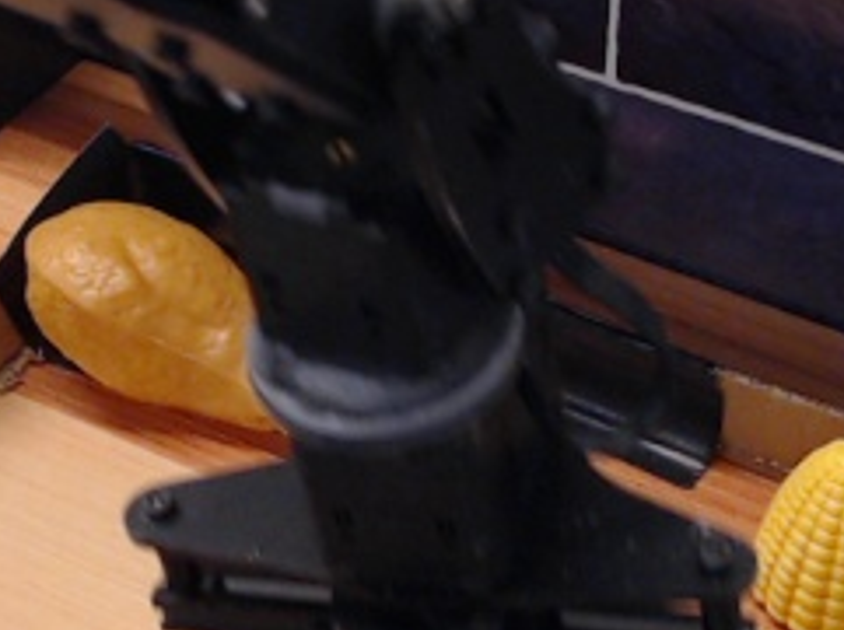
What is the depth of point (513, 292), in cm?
28.8
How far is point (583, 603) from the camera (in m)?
0.328
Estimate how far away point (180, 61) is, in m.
0.237
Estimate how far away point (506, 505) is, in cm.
32.7
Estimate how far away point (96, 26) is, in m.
0.228
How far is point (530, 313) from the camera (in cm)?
33.2
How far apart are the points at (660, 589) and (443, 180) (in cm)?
9.0
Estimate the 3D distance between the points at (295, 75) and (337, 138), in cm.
5.3
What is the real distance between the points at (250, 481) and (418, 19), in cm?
12.4
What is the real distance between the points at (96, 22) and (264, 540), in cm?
13.3
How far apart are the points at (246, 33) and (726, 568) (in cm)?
13.8
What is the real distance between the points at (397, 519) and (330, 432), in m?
0.029
